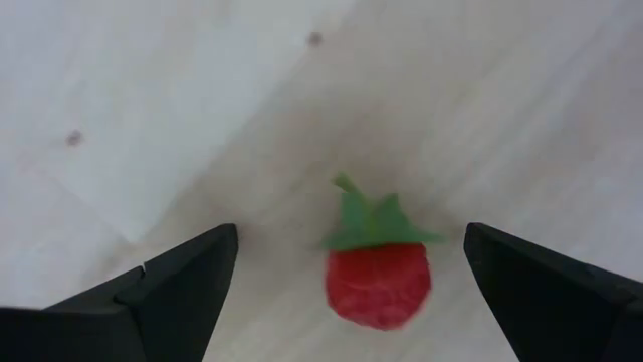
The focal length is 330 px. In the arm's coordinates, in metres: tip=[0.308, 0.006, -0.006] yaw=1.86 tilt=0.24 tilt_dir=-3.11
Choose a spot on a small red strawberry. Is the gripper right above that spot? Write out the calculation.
Small red strawberry: pixel (379, 280)
Going straight down, the gripper lands at: (354, 240)
Offset right in the image ≈ 0.002 m
Offset up in the image ≈ -0.004 m
Image right, in the arm's axes = (cos(yaw), sin(yaw)) = (cos(1.86), sin(1.86)) = (-0.285, 0.958)
Image up, in the arm's axes = (-sin(yaw), cos(yaw)) = (-0.958, -0.285)
Move = offset right × image right + offset up × image up = 0.002 × (-0.285, 0.958) + (-0.004) × (-0.958, -0.285) = (0.003, 0.003) m
Goal = tip + move = (0.308, 0.006) + (0.003, 0.003) = (0.311, 0.009) m
Distance to move = √(0.003² + 0.003²) = 0.004 m
Lined up (within 0.02 m)? 0.004 < 0.02, so yes
